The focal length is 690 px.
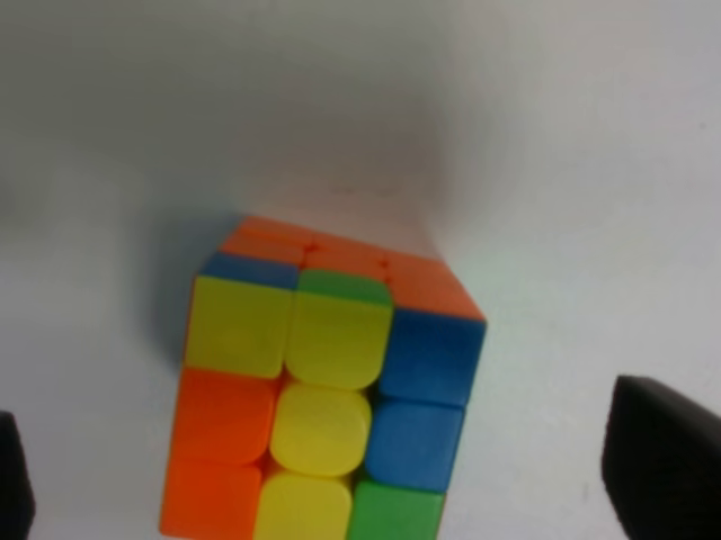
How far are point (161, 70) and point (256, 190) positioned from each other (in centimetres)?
3.8

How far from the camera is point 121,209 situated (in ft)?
0.617

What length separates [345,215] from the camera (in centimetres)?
19.1

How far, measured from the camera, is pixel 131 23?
176mm

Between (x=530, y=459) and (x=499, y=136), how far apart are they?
0.098m

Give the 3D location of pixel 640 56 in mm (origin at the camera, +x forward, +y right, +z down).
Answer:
(184, 72, -60)

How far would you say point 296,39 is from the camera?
0.179 meters

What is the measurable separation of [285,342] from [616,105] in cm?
11.5

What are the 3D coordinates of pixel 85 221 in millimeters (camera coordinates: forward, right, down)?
(188, -76, -17)

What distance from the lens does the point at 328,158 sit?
0.613 ft

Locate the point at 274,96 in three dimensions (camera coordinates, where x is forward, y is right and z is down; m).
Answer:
(0.182, -0.024, -0.050)

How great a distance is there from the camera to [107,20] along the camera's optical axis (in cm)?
17.6

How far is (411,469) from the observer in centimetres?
14.0

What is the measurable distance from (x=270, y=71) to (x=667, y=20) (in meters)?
0.104

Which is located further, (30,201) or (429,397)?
(30,201)

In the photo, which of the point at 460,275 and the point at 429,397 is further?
the point at 460,275

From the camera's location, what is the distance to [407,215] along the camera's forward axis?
0.630 ft

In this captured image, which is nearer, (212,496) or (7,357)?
(212,496)

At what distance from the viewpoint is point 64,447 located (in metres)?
0.205

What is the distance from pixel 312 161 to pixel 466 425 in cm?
9.1

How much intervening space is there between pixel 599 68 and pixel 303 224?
0.089 metres
